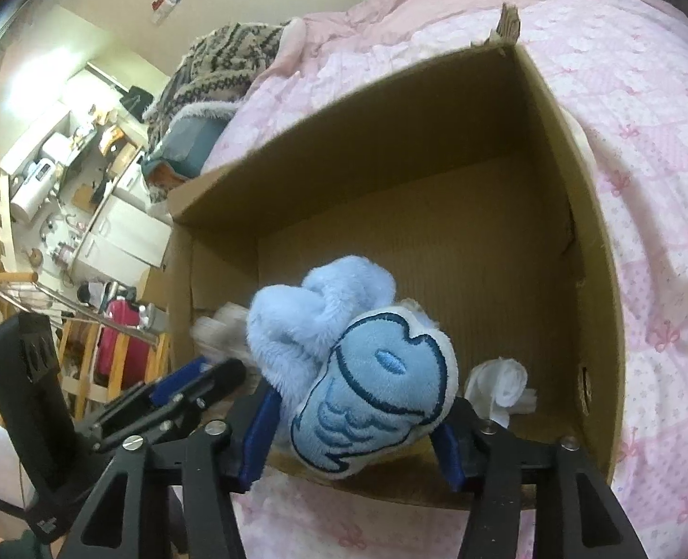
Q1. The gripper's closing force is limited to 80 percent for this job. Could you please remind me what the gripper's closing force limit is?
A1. It is 80 percent.

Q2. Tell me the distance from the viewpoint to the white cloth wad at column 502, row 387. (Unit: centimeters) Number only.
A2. 11.5

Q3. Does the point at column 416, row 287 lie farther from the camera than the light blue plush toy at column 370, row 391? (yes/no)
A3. yes

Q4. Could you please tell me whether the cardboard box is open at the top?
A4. Yes, it is open.

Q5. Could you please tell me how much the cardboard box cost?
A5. I'm sorry, but the photo can't tell me its price.

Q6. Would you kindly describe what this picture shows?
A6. A black and blue gripper is at a light blue plush item over an open cardboard box on a pink patterned bedspread, with a cluttered room in the background.

